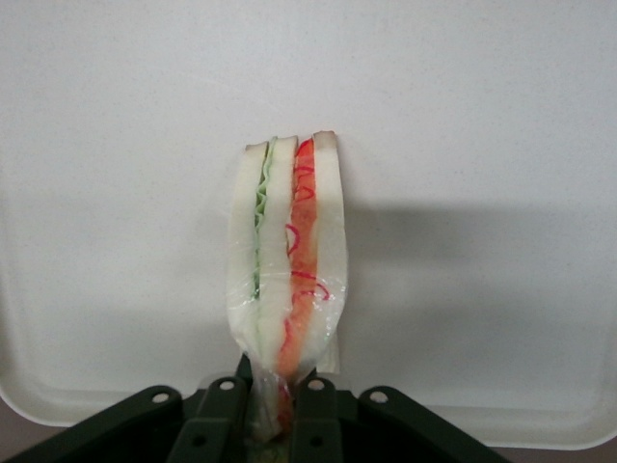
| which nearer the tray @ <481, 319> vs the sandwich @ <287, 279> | The sandwich |
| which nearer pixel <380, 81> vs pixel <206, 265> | Pixel <380, 81> |
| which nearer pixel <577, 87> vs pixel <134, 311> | Pixel <577, 87> |
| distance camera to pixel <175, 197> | 20.5 cm |
